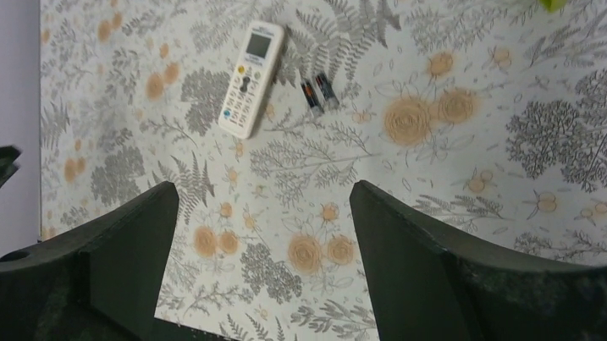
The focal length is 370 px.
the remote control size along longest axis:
0.13 m
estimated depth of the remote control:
0.41 m
